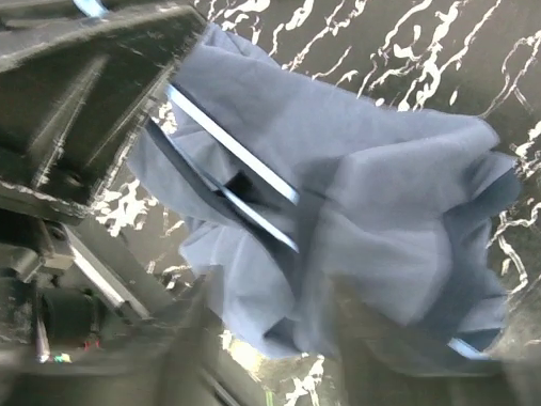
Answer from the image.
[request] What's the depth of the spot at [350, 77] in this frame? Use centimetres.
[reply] Close to 38.0 centimetres.
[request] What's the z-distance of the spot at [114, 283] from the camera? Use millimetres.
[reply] Depth: 436 millimetres.
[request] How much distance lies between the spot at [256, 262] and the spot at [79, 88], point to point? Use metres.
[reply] roughly 0.210 metres
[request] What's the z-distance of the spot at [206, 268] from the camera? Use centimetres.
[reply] The camera is 35.4 centimetres from the spot at [206, 268].
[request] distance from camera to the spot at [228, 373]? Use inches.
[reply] Depth: 14.6 inches.
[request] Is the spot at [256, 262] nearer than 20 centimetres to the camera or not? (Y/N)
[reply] N
